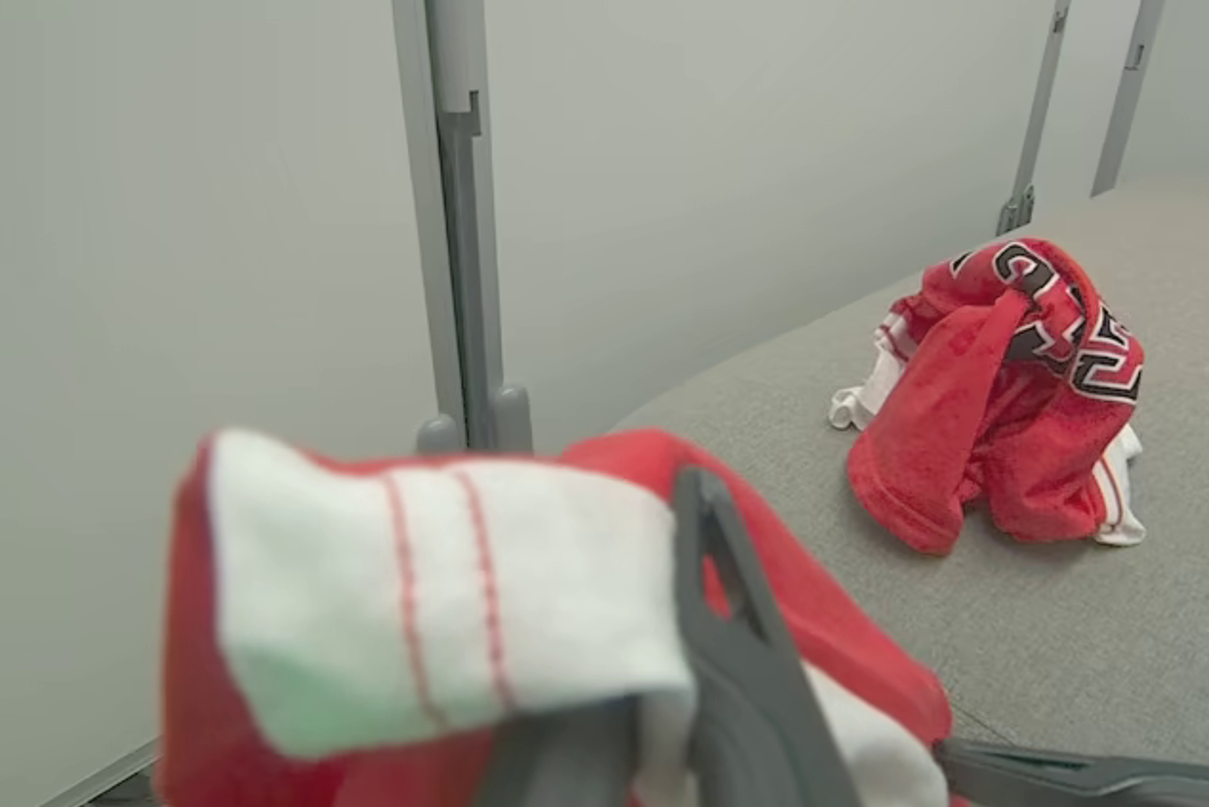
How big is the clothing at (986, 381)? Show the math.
Physical size ≈ 14.1 cm
Edge pixels: (980, 250), (993, 522)
Size in the image = √((993 - 980)² + (522 - 250)²) = 272 px
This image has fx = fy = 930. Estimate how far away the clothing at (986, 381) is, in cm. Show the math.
Depth = focal length × physical size / size in the image = 930 × 14.1 / 272 = 48.2 cm
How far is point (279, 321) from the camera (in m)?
0.650
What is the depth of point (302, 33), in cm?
58.7
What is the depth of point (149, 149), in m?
0.544
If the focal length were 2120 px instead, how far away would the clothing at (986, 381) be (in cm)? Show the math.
Depth = focal length × physical size / size in the image = 2120 × 14.1 / 272 = 109.9 cm
